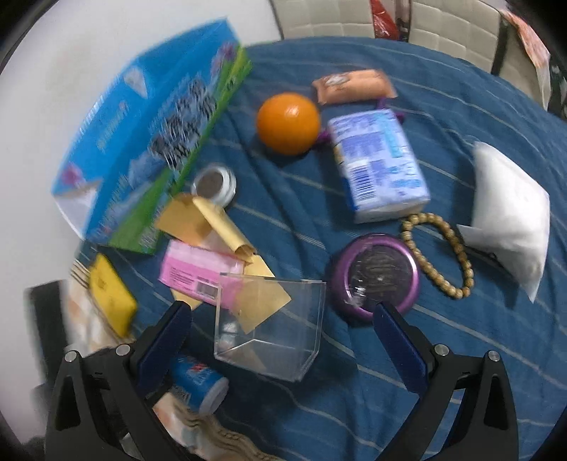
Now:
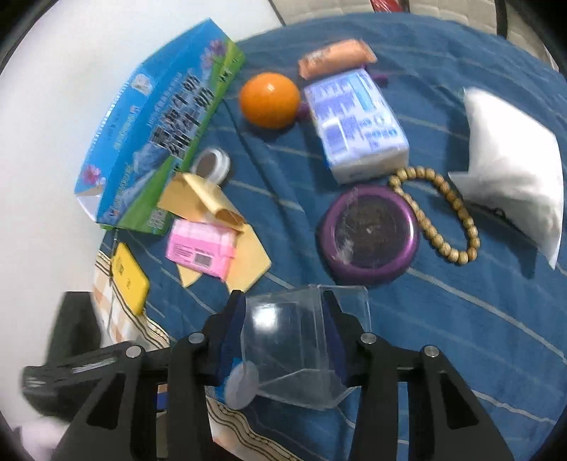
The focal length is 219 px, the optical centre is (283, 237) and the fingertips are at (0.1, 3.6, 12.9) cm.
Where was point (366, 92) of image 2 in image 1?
[394, 135]
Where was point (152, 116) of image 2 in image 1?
[154, 121]
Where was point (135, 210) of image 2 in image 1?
[127, 228]
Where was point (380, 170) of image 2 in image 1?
[397, 214]
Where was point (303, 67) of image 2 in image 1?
[321, 91]
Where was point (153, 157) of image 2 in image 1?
[150, 168]
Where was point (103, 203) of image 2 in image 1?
[92, 218]
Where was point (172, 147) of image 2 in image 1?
[170, 158]
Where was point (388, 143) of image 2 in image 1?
[413, 193]
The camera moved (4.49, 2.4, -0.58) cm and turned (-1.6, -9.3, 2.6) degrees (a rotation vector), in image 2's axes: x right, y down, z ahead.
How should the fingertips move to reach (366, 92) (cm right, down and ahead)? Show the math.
Same point in image 1: (394, 135)
Lens distortion: noticeable, but triangulation still works here
Without the rotation = (394, 135) rotated by (1.6, 9.3, -2.6) degrees = (440, 110)
Disparity in x = 440 - 366 = 74 px
Pixels from centre = 440 - 283 = 157 px
Depth = (focal length * move right - pixels from centre * move ahead) / disparity = (219 * 4.49 - 157 * (-0.58)) / 74 = (983.31 - (-91.06)) / 74 = 1074.37 / 74 = 14.5 cm
Right of the camera ~ 7.1 cm
Down from the camera ~ -12.3 cm
From the fingertips = (right, down, depth) - fingertips = (7.1, -12.3, 14.5) - (0.1, 3.6, 12.9) = (7.0, -15.9, 1.6) cm
If I closed now, would that point be between the fingertips? no
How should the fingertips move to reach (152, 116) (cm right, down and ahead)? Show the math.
Same point in image 1: (154, 121)
Lens distortion: too large to triangulate
Depth ~ 19.1 cm
Right of the camera ~ -15.2 cm
Down from the camera ~ -14.0 cm
From the fingertips = (right, down, depth) - fingertips = (-15.2, -14.0, 19.1) - (0.1, 3.6, 12.9) = (-15.3, -17.6, 6.2) cm
If I closed now, would that point be between the fingertips? no
